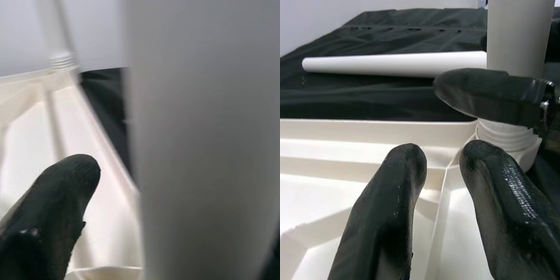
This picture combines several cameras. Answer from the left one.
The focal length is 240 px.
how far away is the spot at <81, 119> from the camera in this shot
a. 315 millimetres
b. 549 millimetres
a
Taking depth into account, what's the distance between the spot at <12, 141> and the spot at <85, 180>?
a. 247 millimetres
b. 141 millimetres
a
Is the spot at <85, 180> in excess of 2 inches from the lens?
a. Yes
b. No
a
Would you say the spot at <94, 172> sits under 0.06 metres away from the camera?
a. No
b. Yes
a
